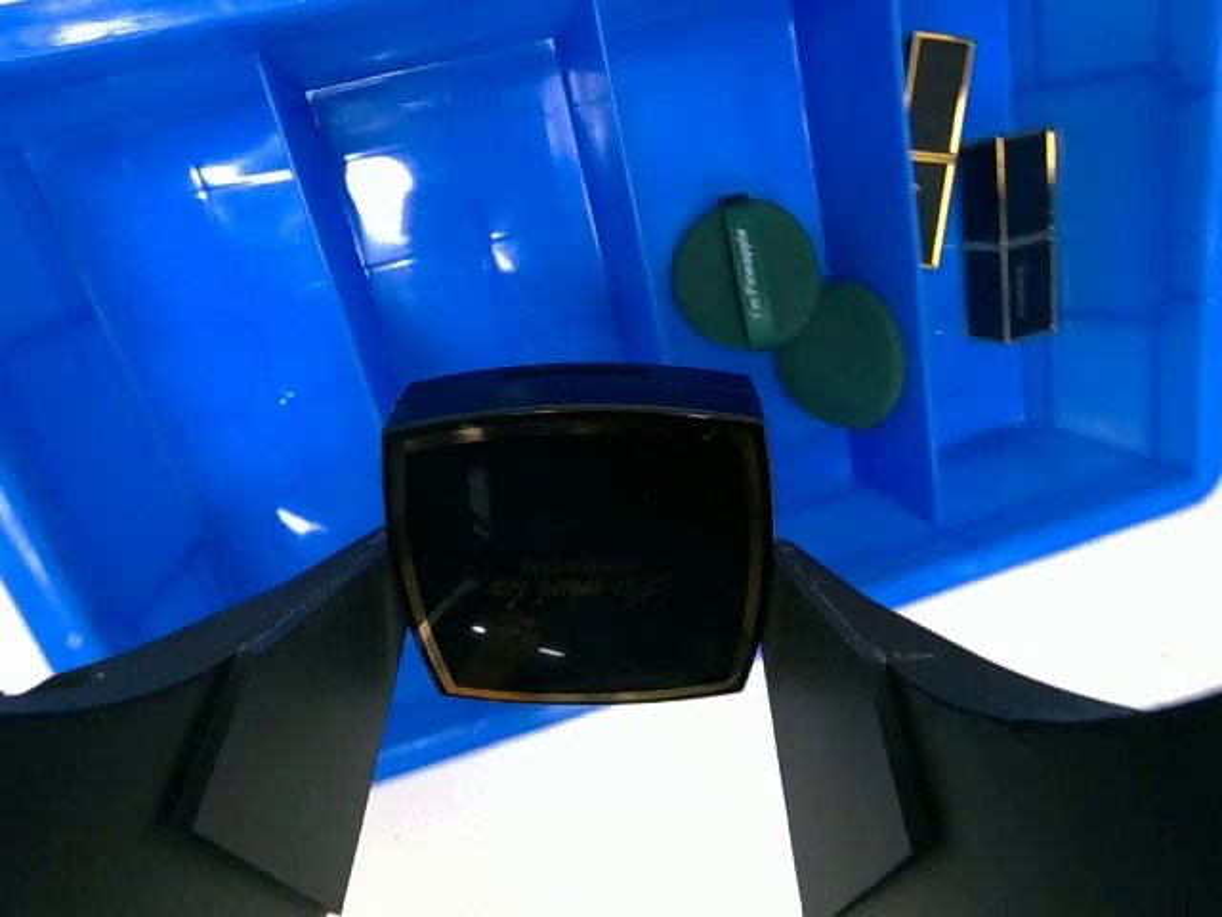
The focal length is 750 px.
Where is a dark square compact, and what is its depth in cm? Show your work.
Position in the image: (579, 537)
Edge pixels: (388, 534), (772, 534)
Apparent span = 772 - 388 = 384 px
Actual span: about 6.6 cm
Depth = focal length * actual span / apparent span = 750 * 6.6 / 384 = 12.9 cm
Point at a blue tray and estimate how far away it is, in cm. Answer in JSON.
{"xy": [172, 344], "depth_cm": 23.8}
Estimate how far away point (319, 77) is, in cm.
21.5
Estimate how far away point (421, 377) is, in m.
0.256
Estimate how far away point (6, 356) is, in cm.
18.1
